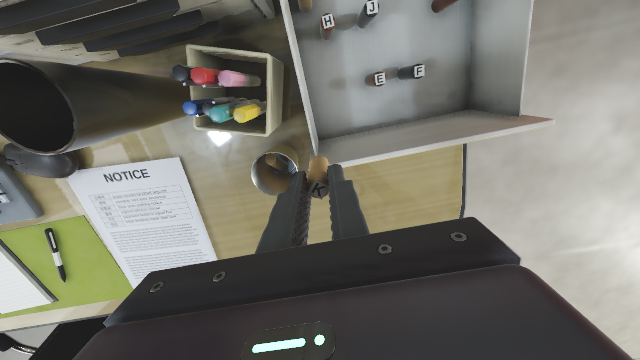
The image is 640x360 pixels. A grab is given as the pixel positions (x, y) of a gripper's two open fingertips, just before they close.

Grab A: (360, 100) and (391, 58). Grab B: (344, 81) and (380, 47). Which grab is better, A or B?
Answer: A

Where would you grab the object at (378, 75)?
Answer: [[373, 94], [374, 63]]

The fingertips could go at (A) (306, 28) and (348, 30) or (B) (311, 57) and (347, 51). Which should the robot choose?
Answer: A

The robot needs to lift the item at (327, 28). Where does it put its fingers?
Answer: [[312, 27], [342, 29]]

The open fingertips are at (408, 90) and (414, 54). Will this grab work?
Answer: Yes

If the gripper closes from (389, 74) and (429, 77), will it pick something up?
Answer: Yes

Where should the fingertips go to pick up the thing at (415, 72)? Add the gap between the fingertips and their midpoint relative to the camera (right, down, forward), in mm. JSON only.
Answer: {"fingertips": [[409, 87], [410, 56]], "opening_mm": 38, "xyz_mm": [122, -146, 312]}

